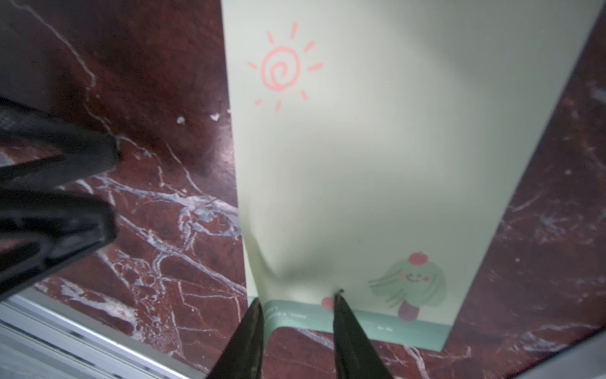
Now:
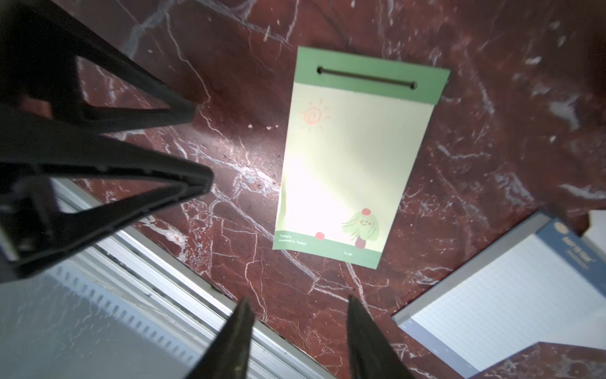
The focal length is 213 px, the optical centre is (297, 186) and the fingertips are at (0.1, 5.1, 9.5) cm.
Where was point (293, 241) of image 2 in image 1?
[283, 313]
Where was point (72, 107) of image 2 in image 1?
out of view
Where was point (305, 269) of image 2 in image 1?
[325, 341]
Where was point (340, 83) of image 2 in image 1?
out of view
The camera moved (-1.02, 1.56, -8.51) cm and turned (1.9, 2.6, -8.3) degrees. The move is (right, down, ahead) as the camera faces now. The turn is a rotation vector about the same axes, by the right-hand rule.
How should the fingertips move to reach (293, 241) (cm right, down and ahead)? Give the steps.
Match in image 1: (283, 313)
Lens distortion: small
Without the rotation = (283, 313) rotated by (-1.9, -2.6, 8.3) degrees = (254, 319)
Parallax in y = 319 - 241 = 78 px
Pixels from centre = 319 - 186 = 133 px
Depth = (focal length × move down - pixels from centre × move ahead) / parallax = (213 × 1.56 - 133 × (-8.51)) / 78 = (332.28 - (-1131.83)) / 78 = 1464.11 / 78 = 18.8 cm
Right of the camera ≈ -0.4 cm
Down from the camera ≈ 4.5 cm
From the fingertips = (right, down, depth) - fingertips = (-0.4, 4.5, 18.8) - (0.1, 5.1, 9.5) = (-0.5, -0.6, 9.3) cm
Would closing now pinch that exact spot? no
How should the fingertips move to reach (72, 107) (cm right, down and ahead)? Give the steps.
Match in image 1: out of view, so can't triangulate
Estimated depth ≈ 12.2 cm
Right of the camera ≈ -13.0 cm
Down from the camera ≈ -4.2 cm
From the fingertips = (right, down, depth) - fingertips = (-13.0, -4.2, 12.2) - (0.1, 5.1, 9.5) = (-13.1, -9.3, 2.7) cm
Would closing now pinch that exact spot? no
